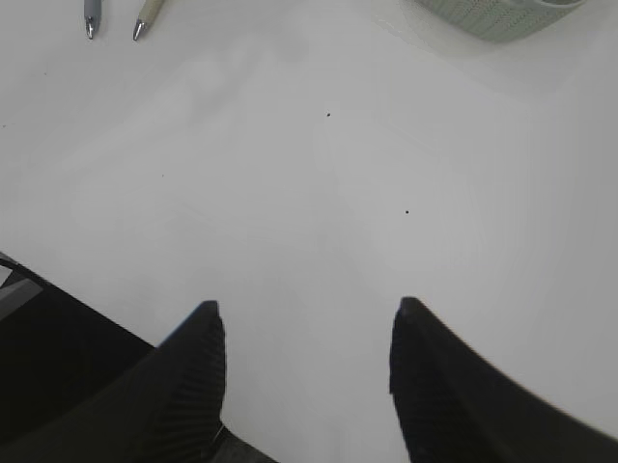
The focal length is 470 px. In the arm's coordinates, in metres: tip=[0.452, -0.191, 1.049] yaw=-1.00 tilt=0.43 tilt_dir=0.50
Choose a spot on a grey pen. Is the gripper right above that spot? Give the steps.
Grey pen: pixel (91, 29)
Going straight down, the gripper lands at: (289, 244)
Offset right in the picture: about -0.160 m
Offset up in the picture: about 0.176 m
Picture right, in the arm's axes = (cos(yaw), sin(yaw)) = (cos(-1.00), sin(-1.00)) = (0.540, -0.841)
Picture up, in the arm's axes = (-sin(yaw), cos(yaw)) = (0.841, 0.540)
Move = offset right * picture right + offset up * picture up = -0.160 * (0.540, -0.841) + 0.176 * (0.841, 0.540) = (0.062, 0.230) m
Goal = tip + move = (0.452, -0.191) + (0.062, 0.230) = (0.514, 0.039) m
Distance to move = sqrt(0.062^2 + 0.230^2) = 0.238 m
Lined up (within 0.02 m)? 0.238 >= 0.02, so no
